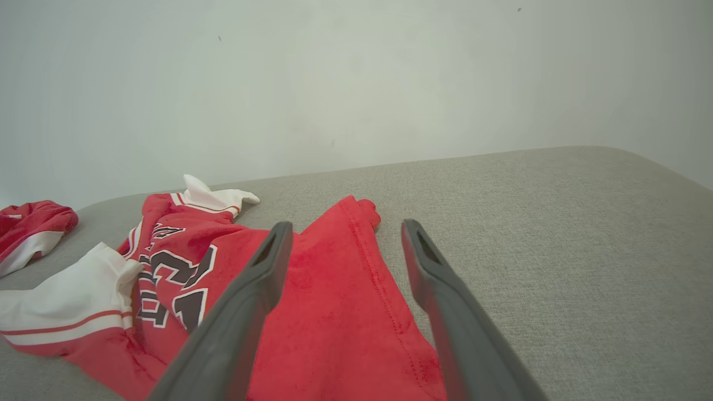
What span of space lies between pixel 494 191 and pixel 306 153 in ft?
1.483

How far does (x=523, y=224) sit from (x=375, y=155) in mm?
421

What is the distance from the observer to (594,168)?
345mm

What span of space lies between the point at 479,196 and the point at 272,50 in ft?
1.657

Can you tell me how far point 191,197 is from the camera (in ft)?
1.293

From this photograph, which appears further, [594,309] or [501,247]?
[501,247]

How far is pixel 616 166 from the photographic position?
345 millimetres

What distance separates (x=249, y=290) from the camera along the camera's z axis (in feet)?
0.253

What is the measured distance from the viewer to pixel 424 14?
1.598 ft

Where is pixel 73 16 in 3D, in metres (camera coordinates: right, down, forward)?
(-0.625, -0.450, 0.538)

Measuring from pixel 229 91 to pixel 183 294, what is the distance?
1.771ft

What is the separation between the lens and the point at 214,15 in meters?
0.518

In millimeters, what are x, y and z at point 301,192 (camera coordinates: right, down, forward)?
(-83, -44, 397)

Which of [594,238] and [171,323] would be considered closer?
[171,323]

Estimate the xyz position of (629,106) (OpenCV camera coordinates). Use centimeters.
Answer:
(54.6, -23.4, 52.0)

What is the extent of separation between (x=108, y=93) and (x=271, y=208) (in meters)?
0.617

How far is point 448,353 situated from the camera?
68 millimetres

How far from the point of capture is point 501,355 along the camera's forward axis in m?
0.061

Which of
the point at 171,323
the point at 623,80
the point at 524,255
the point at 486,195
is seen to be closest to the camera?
the point at 171,323

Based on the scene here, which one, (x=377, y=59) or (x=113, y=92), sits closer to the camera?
(x=377, y=59)

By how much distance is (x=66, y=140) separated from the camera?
2.277ft

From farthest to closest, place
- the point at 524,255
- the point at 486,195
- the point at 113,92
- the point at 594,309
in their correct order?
the point at 113,92, the point at 486,195, the point at 524,255, the point at 594,309

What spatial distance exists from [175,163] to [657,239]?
88.9 centimetres
